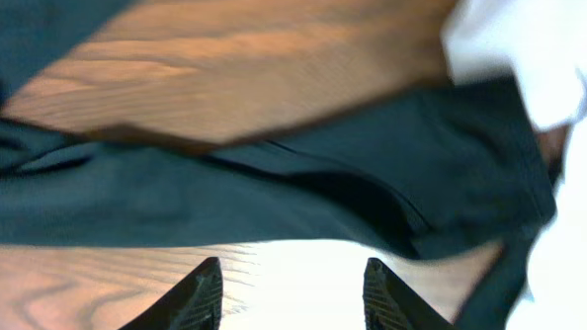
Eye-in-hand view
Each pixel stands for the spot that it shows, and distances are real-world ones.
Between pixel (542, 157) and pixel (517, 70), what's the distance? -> Roughly 49 mm.
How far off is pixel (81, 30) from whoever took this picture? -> Roughly 258 mm.
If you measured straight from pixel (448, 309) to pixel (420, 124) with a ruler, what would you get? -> Roughly 118 mm.
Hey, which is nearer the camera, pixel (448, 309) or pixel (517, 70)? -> Pixel (517, 70).
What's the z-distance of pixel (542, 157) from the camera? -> Roughly 171 mm.
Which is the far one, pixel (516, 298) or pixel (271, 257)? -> Pixel (271, 257).
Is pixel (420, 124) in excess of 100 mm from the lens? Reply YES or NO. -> YES.
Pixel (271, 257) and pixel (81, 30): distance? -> Roughly 237 mm.
